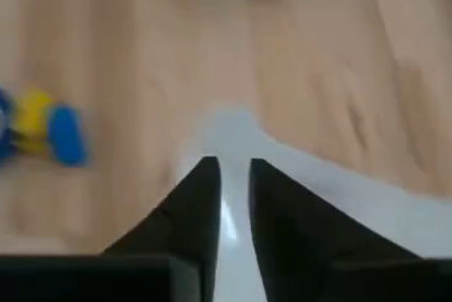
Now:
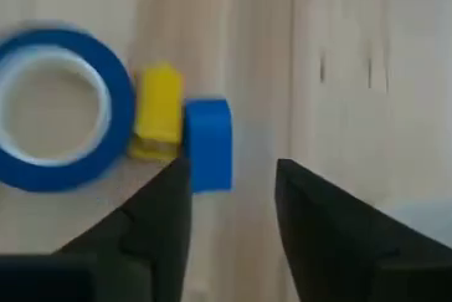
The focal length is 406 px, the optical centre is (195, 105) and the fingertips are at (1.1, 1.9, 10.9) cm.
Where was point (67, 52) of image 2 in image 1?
out of view
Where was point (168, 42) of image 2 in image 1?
[43, 78]
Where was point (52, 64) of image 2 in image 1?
out of view
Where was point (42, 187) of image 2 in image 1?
out of view
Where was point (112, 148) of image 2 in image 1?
[3, 143]
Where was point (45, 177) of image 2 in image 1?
out of view
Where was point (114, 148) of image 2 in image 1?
[4, 143]
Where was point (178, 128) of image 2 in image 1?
[46, 127]
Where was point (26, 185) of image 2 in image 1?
out of view
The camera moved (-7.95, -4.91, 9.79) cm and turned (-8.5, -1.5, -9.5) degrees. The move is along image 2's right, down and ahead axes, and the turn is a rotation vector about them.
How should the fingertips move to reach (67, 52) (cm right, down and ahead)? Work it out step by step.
Match in image 1: out of view, so can't triangulate
Depth ≈ 15.0 cm
Right of the camera = (x - centre x) * depth / focal length = (67 - 195) * 15.0 / 406 = -4.7 cm
Down from the camera = (y - centre y) * depth / focal length = (52 - 105) * 15.0 / 406 = -2.0 cm
From the fingertips = (right, down, depth) - fingertips = (-4.7, -2.0, 15.0) - (1.1, 1.9, 10.9) = (-5.8, -3.9, 4.1) cm
Between the fingers? no
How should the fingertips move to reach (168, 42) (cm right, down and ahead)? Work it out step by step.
Match in image 1: (43, 78)
Lens distortion: small
Corrected for the turn = (43, 78) rotated by (8.5, 1.5, 9.5) degrees = (63, -7)
Disparity in x = 63 - 168 = -105 px
Pixels from centre = 63 - 195 = -132 px
Depth = (focal length * move right - pixels from centre * move ahead) / disparity = (406 * (-7.95) - (-132) * 9.79) / (-105) = (-3227.7 - (-1292.28)) / (-105) = -1935.42 / (-105) = 18.4 cm
Right of the camera = (x - centre x) * depth / focal length = (168 - 195) * 18.4 / 406 = -1.2 cm
Down from the camera = (y - centre y) * depth / focal length = (42 - 105) * 18.4 / 406 = -2.9 cm
From the fingertips = (right, down, depth) - fingertips = (-1.2, -2.9, 18.4) - (1.1, 1.9, 10.9) = (-2.3, -4.8, 7.5) cm
Between the fingers? no
